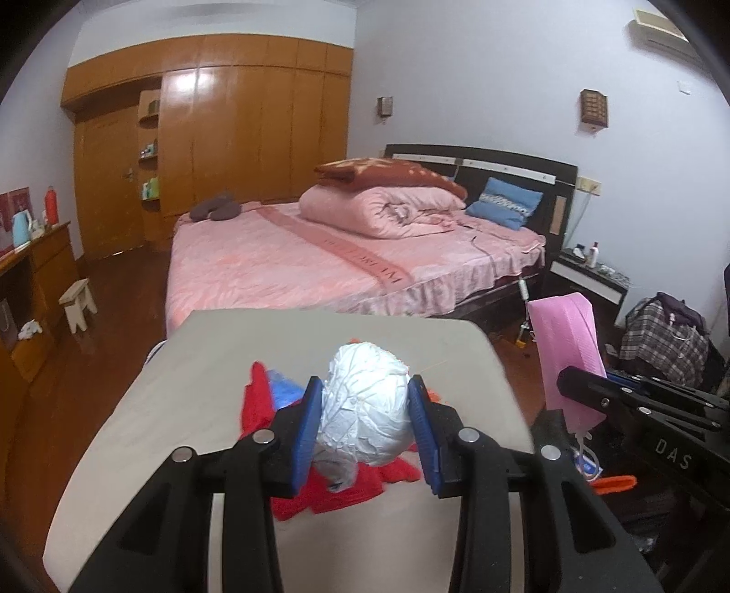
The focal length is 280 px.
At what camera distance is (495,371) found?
39.8 cm

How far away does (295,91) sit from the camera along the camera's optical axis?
2419 mm

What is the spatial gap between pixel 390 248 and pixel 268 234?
0.555 meters

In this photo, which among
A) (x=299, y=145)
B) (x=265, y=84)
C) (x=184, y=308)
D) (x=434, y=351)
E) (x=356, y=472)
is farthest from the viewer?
(x=299, y=145)

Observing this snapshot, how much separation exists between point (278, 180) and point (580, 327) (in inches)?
131.90

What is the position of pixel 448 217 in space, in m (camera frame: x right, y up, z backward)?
(0.455, 0.506, -1.413)

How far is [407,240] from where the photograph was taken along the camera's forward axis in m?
1.180

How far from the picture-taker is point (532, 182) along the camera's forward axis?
1487mm

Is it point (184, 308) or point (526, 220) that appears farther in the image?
point (526, 220)

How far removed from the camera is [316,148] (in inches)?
116.41

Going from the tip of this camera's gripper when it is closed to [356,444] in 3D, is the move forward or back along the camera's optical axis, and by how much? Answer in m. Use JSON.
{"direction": "back", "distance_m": 0.022}

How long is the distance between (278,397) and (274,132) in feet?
10.665

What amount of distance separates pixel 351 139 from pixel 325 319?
3.337 m

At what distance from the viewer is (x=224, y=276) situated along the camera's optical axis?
0.763 meters

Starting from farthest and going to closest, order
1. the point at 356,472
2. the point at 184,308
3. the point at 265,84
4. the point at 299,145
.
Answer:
the point at 299,145 > the point at 265,84 > the point at 184,308 > the point at 356,472

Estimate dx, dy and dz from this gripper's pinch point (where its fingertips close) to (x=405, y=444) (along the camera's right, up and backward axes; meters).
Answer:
(0.018, -0.024, 0.017)

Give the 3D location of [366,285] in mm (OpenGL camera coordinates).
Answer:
(3, 72, -808)

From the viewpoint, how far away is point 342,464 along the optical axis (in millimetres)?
217

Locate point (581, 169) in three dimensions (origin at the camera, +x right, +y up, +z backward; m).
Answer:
(1.378, 0.897, -1.209)

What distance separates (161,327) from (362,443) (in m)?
1.730

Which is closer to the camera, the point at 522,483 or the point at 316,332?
the point at 522,483

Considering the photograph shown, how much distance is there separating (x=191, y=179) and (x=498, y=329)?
3.092 meters

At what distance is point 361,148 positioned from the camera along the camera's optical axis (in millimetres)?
2940

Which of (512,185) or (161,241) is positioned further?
(161,241)

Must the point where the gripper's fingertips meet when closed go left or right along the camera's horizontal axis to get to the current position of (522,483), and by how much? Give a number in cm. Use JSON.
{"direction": "right", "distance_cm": 4.7}

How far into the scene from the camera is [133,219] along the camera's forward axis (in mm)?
2342

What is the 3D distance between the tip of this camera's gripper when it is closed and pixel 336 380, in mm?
21
